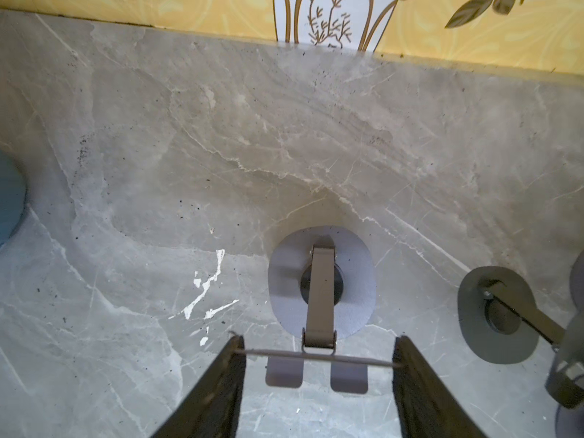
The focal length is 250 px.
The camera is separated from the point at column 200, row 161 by 0.25 metres.
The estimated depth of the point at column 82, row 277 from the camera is 0.23 metres.
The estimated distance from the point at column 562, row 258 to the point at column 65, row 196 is 0.49 metres.
